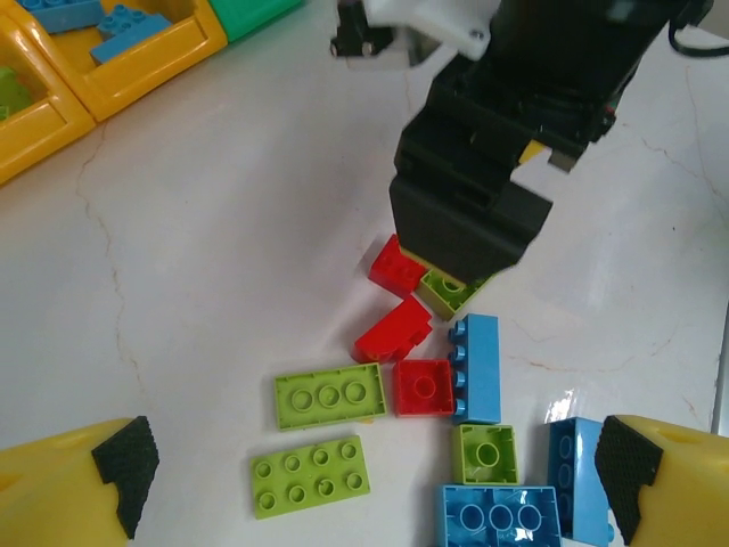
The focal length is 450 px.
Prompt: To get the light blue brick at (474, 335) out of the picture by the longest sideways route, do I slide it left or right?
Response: Left.

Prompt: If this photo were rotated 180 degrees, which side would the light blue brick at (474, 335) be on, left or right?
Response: Left.

